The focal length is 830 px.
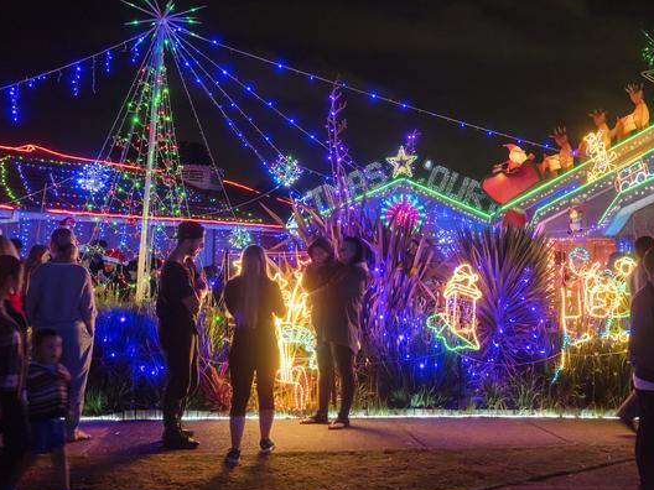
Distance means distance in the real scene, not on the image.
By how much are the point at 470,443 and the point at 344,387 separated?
1242 millimetres

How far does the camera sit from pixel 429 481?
229 inches

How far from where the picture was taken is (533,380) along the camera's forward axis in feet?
29.7

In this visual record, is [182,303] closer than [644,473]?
No

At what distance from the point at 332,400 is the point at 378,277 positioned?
158cm

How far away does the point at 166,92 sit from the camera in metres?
12.8

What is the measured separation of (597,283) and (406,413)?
3.01m

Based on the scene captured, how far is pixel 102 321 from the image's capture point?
8.85 m

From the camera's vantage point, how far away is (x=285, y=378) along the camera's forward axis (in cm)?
882

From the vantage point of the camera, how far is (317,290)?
7751mm

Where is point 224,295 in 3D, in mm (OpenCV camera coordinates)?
(-810, 398, 6573)

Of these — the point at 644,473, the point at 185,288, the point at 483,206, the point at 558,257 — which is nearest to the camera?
the point at 644,473

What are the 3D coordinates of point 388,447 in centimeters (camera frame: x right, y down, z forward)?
(51, 167, 686)

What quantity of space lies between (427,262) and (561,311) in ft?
5.46

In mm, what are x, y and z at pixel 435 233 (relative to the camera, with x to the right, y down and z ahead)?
(1605, -175, 12227)

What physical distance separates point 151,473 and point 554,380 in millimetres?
4827

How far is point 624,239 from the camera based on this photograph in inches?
801

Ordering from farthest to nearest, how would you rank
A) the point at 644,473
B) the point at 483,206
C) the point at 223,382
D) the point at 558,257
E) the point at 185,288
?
the point at 483,206, the point at 558,257, the point at 223,382, the point at 185,288, the point at 644,473

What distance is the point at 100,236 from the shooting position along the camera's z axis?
22.5 meters

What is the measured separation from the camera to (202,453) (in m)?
6.52

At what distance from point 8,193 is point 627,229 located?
15398 millimetres

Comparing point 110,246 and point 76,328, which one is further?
point 110,246

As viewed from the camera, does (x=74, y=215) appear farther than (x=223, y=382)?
Yes
